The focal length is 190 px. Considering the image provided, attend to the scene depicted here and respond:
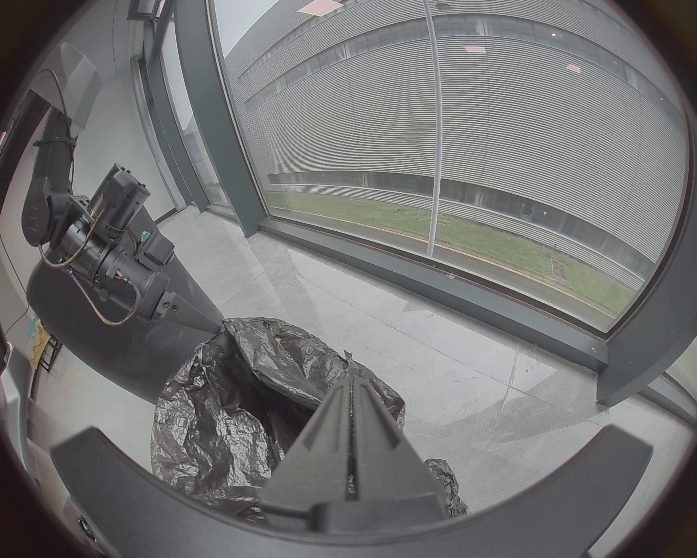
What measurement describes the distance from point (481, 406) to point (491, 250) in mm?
323

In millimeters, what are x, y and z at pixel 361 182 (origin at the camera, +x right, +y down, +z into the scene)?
(38, -268, 483)

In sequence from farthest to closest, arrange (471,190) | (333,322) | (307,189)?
(307,189) → (333,322) → (471,190)

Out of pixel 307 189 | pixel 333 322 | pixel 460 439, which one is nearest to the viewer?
pixel 460 439

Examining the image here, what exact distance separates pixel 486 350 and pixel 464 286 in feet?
0.494

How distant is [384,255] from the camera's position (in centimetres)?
52.3

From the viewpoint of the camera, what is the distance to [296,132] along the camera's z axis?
0.496m

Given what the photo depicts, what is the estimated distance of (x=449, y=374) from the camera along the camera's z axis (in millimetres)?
307

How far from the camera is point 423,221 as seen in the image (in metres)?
0.438

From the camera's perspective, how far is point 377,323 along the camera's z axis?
416mm

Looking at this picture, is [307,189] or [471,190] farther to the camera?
[307,189]

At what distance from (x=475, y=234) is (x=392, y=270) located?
0.705 feet

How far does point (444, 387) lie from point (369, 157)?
53.3 cm

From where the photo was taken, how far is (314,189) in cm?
60.8

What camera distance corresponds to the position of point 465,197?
1.103 feet

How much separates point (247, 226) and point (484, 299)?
3.133ft

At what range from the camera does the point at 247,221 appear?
80.8 cm

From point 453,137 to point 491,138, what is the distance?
0.235ft

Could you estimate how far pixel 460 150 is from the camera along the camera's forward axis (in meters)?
0.283

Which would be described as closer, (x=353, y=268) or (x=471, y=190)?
(x=471, y=190)

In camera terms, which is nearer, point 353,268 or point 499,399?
point 499,399

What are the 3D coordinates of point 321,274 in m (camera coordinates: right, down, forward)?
(-0.081, -0.018, 0.563)

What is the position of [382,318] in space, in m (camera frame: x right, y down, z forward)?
(0.079, 0.086, 0.425)
